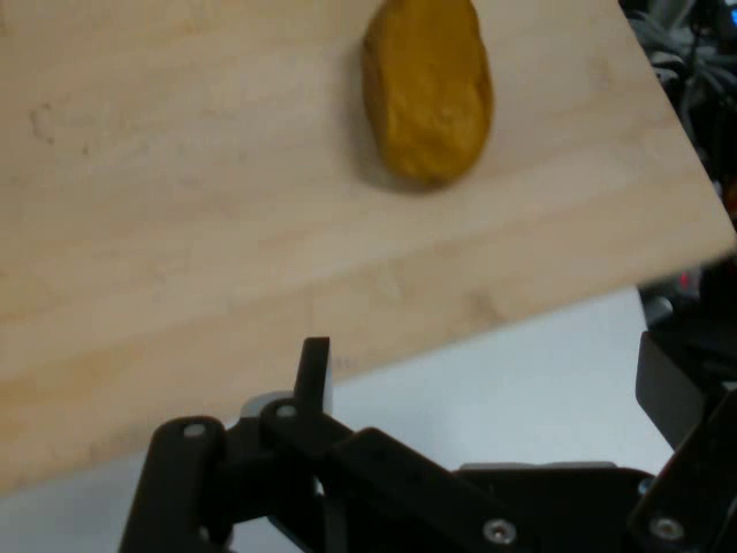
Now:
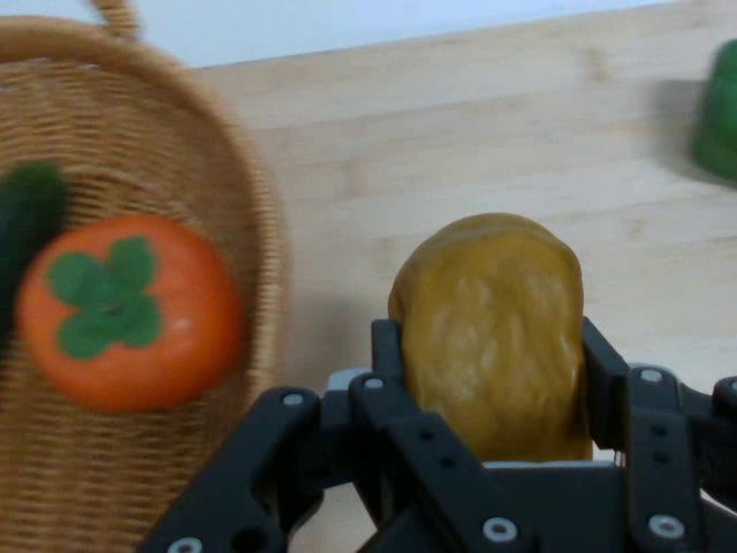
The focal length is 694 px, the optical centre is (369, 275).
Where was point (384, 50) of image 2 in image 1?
out of view
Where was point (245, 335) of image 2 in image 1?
out of view
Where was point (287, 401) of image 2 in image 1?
on the gripper
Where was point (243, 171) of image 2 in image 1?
out of view
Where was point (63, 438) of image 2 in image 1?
out of view
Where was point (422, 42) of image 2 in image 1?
out of view
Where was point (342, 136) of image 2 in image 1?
out of view
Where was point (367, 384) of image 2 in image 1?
on the gripper
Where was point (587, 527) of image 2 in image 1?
on the gripper
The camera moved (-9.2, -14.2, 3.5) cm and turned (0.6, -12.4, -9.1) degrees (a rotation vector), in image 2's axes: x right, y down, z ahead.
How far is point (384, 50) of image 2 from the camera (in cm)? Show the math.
Same point in image 1: out of view, so can't triangulate
Estimated depth ~ 40.2 cm
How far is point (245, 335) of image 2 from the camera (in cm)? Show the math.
Same point in image 1: out of view, so can't triangulate
Estimated depth ~ 31.3 cm
